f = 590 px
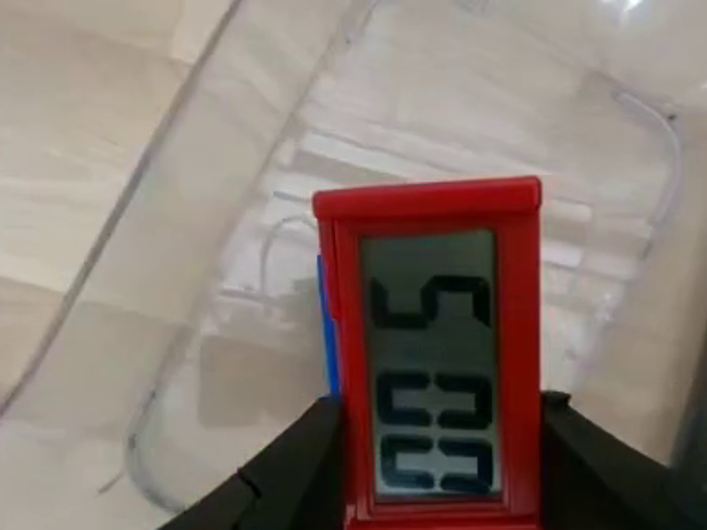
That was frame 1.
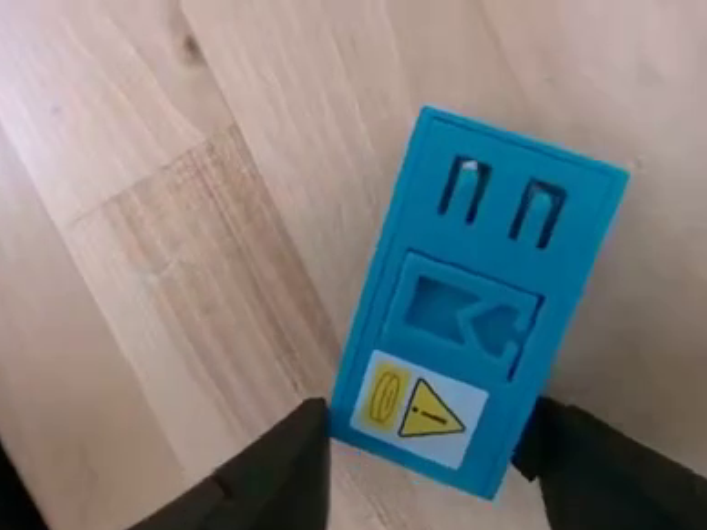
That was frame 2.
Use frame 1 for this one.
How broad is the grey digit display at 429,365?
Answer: 2.0 cm
